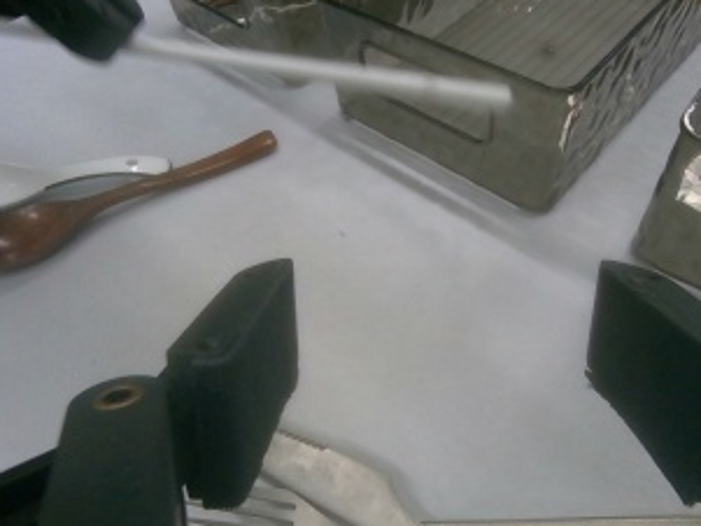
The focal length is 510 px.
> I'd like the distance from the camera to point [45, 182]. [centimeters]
Around 31.5 cm.
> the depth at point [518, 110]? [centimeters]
Around 21.1 cm.
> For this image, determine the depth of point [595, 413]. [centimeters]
Around 19.2 cm.
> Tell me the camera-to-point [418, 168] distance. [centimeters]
Around 28.4 cm.
